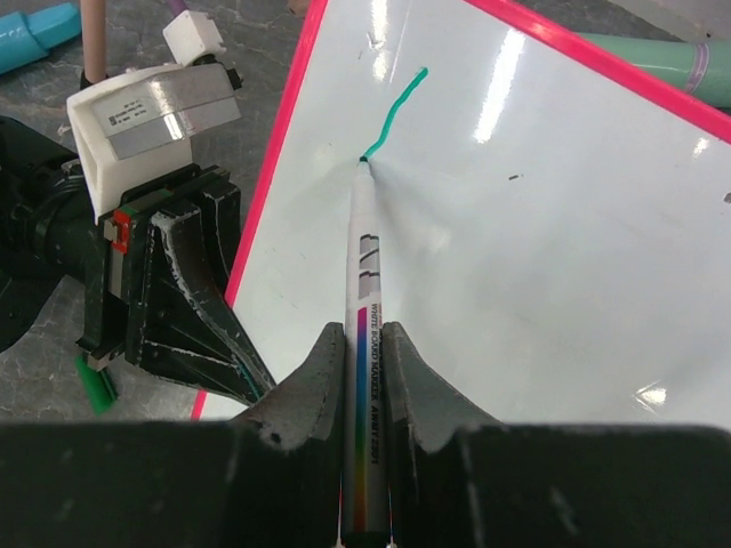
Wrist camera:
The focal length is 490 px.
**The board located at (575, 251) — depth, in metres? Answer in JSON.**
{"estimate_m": 0.170}

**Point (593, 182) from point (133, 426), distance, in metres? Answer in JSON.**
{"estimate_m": 0.157}

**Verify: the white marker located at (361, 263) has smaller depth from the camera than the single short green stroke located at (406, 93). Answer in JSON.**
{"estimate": true}

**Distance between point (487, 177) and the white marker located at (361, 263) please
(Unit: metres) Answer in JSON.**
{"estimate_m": 0.058}

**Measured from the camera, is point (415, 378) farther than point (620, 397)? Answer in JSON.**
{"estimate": false}

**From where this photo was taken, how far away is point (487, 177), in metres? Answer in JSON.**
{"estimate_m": 0.170}

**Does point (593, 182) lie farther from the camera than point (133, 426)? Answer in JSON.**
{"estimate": true}

